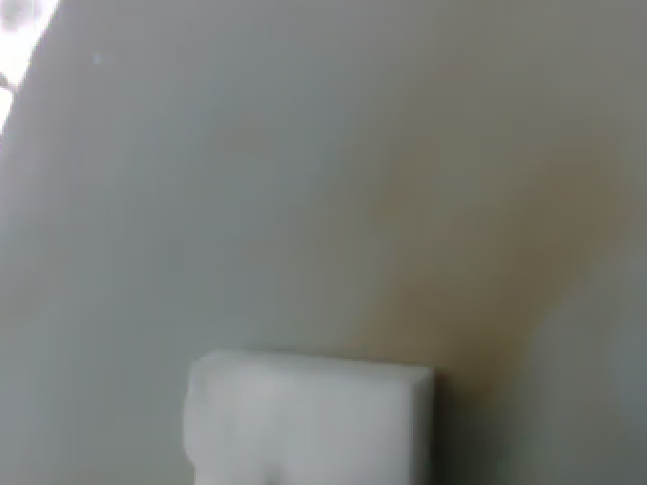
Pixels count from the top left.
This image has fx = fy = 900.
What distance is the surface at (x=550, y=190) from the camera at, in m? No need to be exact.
0.25 metres
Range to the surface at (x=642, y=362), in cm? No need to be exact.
24 centimetres
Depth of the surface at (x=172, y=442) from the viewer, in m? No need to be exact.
0.29 metres
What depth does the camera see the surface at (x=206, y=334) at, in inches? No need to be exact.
11 inches
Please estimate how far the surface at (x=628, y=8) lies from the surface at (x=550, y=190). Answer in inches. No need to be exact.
2 inches
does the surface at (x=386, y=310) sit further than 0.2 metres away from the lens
yes
